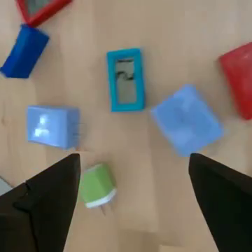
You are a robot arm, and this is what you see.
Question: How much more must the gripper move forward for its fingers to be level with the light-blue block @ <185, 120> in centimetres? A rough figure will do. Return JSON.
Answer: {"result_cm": 10}

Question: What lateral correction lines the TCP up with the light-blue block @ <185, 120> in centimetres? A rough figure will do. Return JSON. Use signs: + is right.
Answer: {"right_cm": 5}

